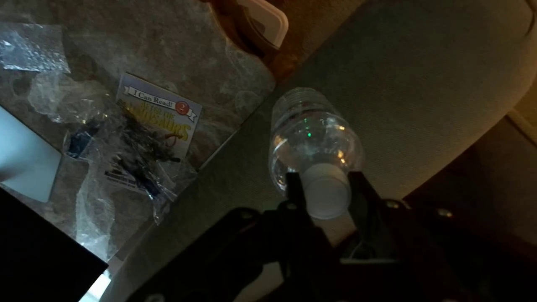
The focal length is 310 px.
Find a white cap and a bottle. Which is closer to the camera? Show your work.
White cap: at (325, 180), depth: about 16.3 cm
Bottle: at (316, 145), depth: about 20.0 cm
Comparison: 16.3 < 20.0
Closer to the camera: white cap
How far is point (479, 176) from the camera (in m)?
0.590
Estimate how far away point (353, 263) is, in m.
0.099
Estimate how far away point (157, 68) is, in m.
0.554
